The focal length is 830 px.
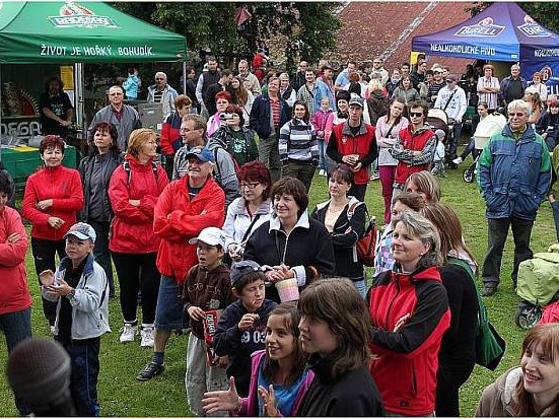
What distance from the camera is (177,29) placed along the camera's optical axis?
2387cm

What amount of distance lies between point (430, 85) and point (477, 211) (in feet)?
23.1

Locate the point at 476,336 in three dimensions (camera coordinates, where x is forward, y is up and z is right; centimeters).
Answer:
(441, -68, 105)

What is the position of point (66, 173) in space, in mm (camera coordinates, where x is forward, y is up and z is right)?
(6791, 289, -1732)

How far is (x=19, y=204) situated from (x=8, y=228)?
7.38m

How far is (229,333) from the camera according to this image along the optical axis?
14.5ft

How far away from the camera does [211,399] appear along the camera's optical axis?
3562 mm

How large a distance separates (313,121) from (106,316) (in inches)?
395

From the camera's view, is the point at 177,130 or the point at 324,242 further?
the point at 177,130

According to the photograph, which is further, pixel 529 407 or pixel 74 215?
pixel 74 215

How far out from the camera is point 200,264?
517 centimetres

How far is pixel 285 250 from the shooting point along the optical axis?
5180 millimetres

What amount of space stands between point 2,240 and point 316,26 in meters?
24.3

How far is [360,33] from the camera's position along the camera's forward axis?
42.1 metres

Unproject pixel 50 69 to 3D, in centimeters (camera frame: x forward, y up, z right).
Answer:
(1608, 270, -441)

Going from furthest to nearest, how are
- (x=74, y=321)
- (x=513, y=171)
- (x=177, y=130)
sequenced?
(x=177, y=130)
(x=513, y=171)
(x=74, y=321)

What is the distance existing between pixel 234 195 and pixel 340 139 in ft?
9.91

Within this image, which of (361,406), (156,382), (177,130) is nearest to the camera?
(361,406)

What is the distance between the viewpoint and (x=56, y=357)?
1247 mm

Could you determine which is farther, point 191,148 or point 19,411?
point 191,148

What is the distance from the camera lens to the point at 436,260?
391 cm

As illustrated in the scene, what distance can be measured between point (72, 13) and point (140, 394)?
8256mm

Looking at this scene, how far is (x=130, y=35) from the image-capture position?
12.7m
